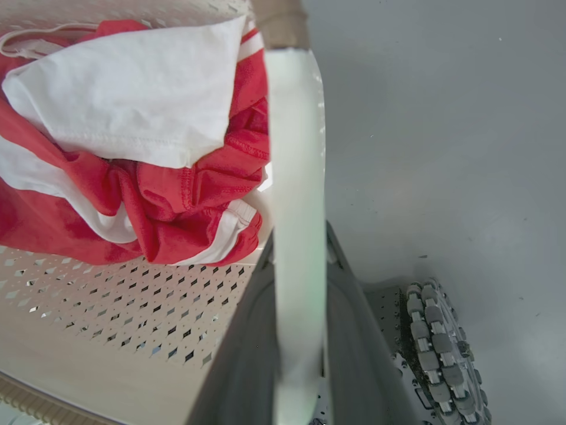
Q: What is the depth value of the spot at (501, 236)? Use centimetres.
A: 27.7cm
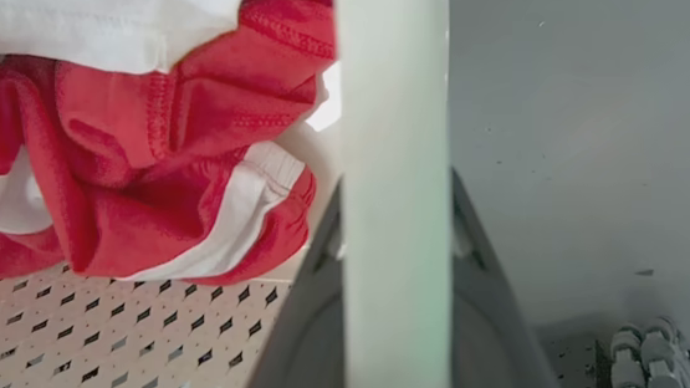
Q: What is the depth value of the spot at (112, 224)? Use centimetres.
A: 22.7cm
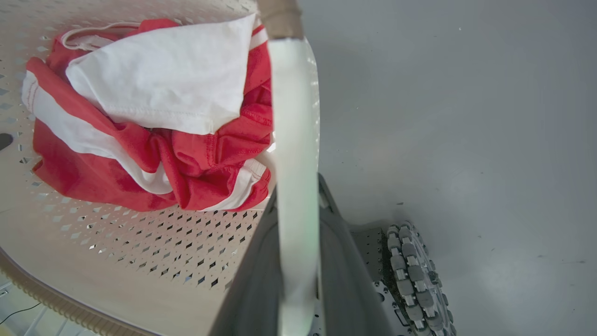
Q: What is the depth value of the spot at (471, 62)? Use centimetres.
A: 24.6cm
